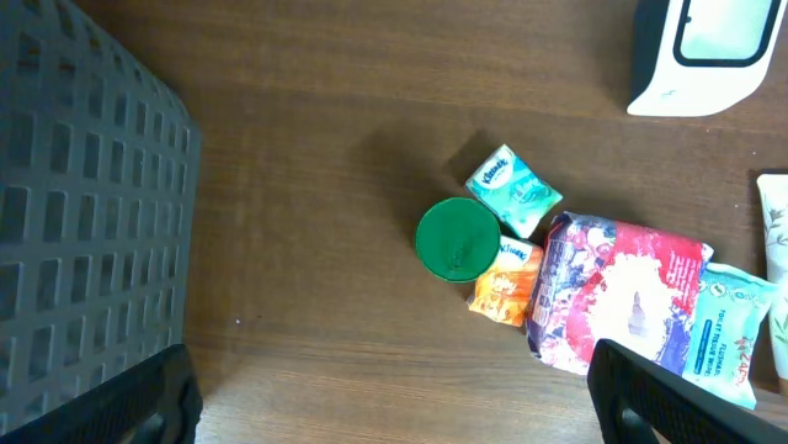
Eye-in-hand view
Find the offset of the grey basket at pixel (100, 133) from the fingertip point, expressed in the gripper frame.

left by 7 inches, up by 1 inch, forward by 7 inches

Give the horizontal offset in the image from the fingertips to the green lid.

right by 2 inches

I need to center on the mint-green packet at pixel (736, 295). Shift left or right?

right

how far forward along the tool axis is the mint-green packet at pixel (736, 295) relative to the finger tips

approximately 8 inches

